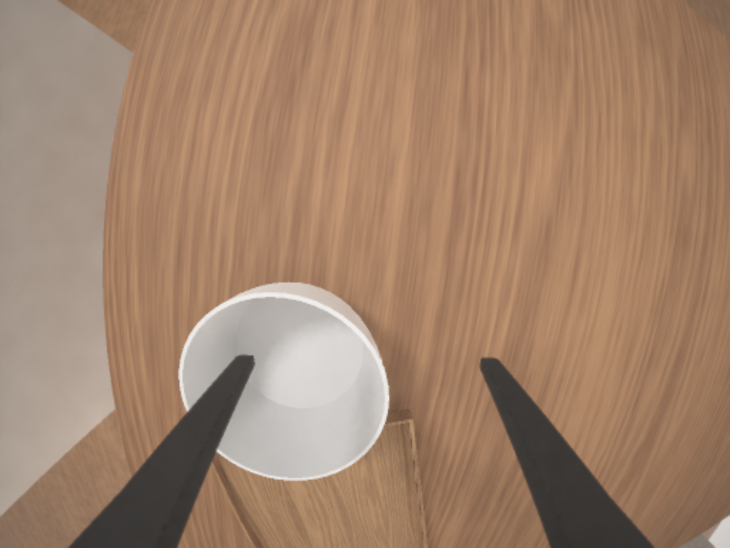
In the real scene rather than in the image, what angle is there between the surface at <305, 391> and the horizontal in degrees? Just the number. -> 0
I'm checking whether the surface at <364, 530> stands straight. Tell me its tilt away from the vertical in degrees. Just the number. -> 90
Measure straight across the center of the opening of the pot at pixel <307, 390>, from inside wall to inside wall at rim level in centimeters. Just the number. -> 10.3
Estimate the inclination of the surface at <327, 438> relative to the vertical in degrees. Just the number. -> 6
